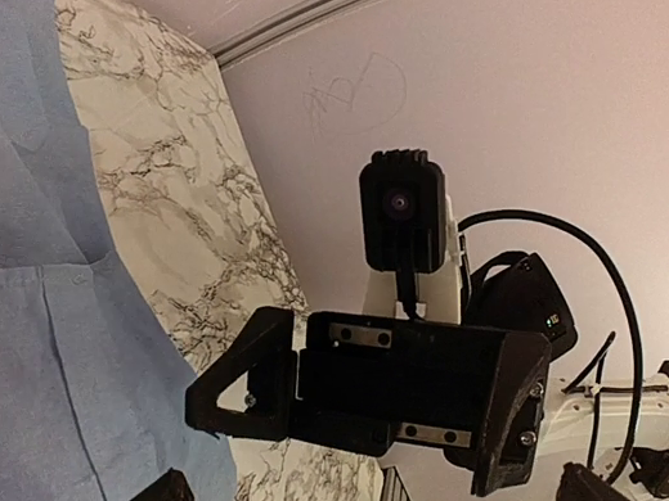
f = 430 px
Estimate depth: the spot at pixel (x=646, y=35). A rough figure will do. ~50 cm
The spot at pixel (x=643, y=395) or the spot at pixel (x=613, y=364): which one is nearer the camera? the spot at pixel (x=643, y=395)
Does the spot at pixel (x=151, y=1) appear closer to the camera than the spot at pixel (x=580, y=263) in this picture? yes
i need the depth for the spot at pixel (x=530, y=104)
A rough figure will do. ~56 cm
Please report the distance between the lens and the spot at pixel (x=566, y=265). A rough figure will do. ~56 cm
